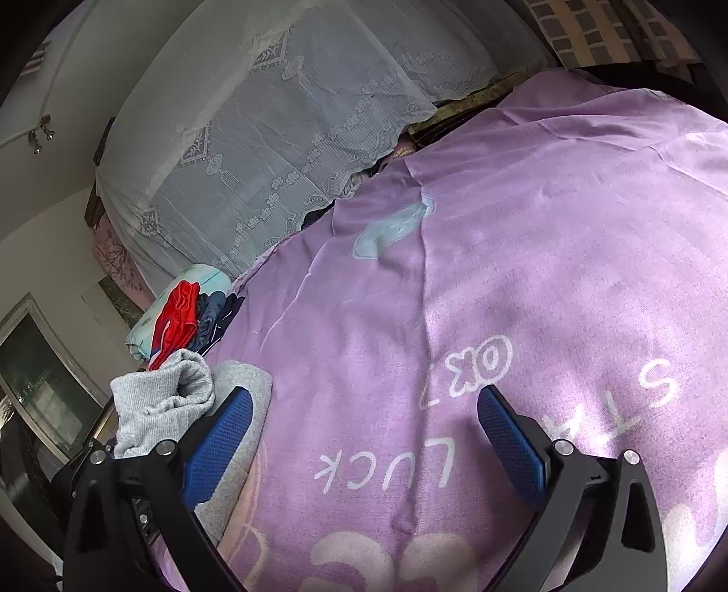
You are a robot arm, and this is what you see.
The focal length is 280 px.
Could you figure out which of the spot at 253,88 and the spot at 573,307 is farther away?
The spot at 253,88

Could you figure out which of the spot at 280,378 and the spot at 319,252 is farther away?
The spot at 319,252

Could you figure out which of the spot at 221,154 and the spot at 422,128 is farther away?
The spot at 221,154

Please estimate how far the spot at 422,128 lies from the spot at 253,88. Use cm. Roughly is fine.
58 centimetres

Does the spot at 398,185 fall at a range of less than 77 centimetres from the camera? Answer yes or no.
Yes

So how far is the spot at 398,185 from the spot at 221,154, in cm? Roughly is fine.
69 centimetres

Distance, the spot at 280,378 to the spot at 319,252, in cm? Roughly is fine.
35 centimetres

